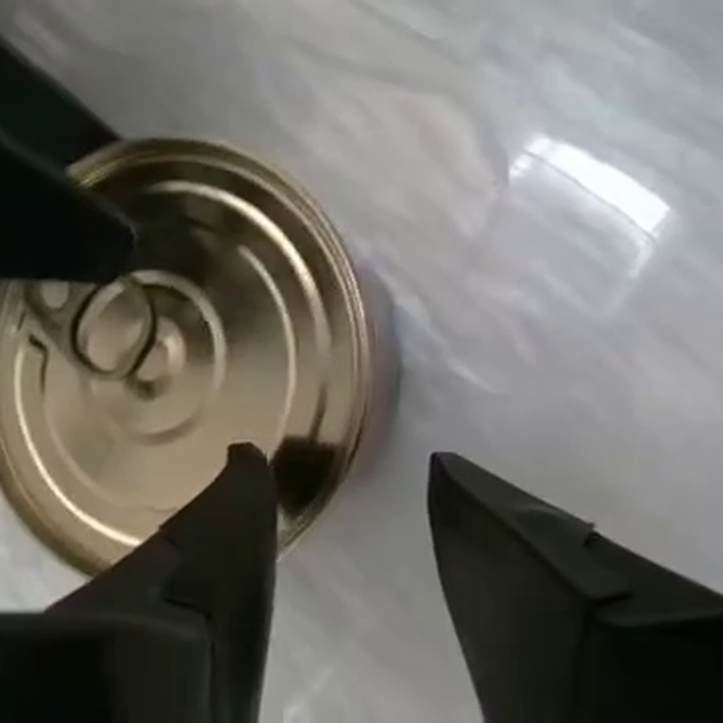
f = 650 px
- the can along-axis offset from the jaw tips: 14 mm
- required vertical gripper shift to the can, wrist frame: up 17 mm
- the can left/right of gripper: left
